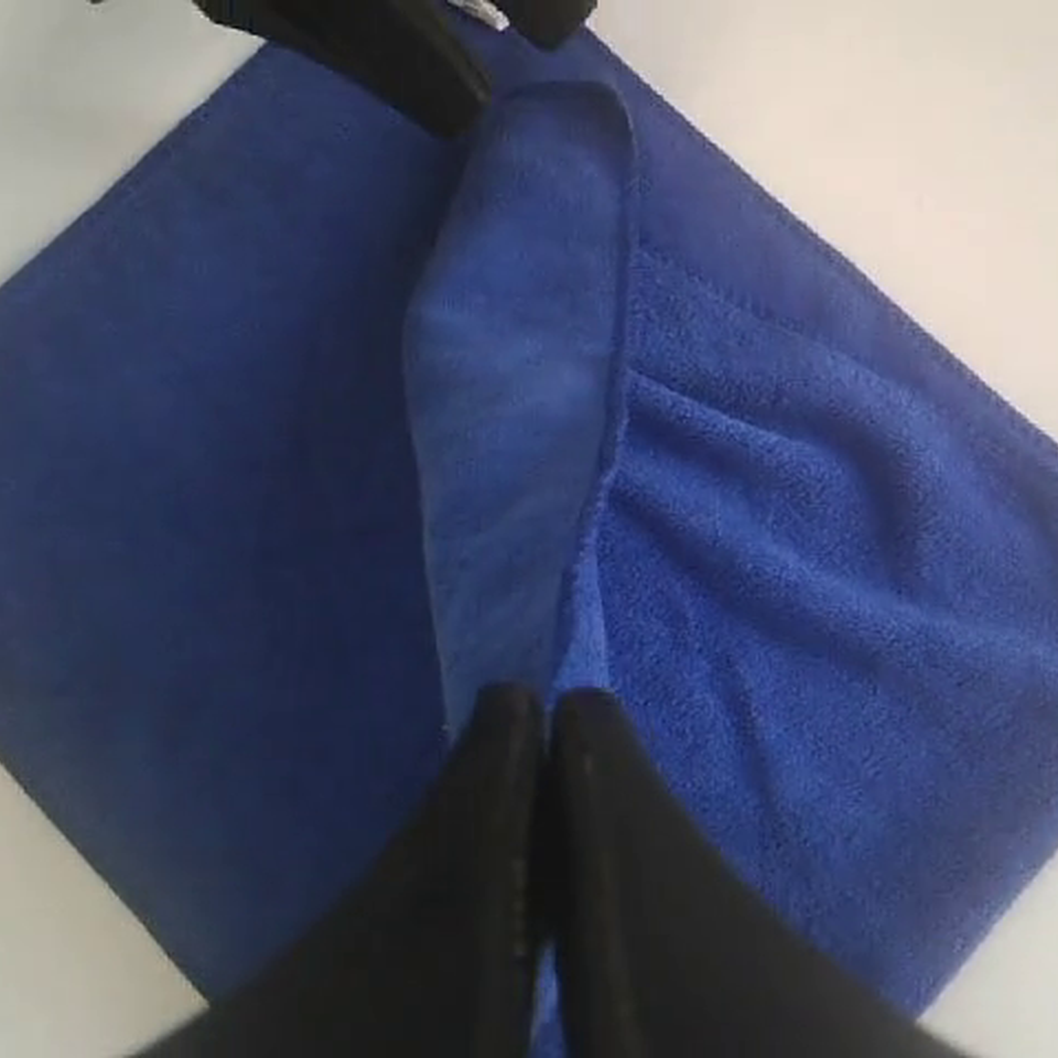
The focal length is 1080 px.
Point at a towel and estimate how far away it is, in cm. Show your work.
Position in the image: (128, 508)
Endpoints: (63, 234), (953, 973)
Size in the image = sqrt((953 - 63)^2 + (973 - 234)^2) = 1157 px
Actual size: about 34.3 cm
Depth = focal length * actual size / size in the image = 1080 * 34.3 / 1157 = 32.0 cm
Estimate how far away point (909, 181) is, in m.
0.342
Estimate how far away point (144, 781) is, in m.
0.317
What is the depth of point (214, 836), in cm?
31.3
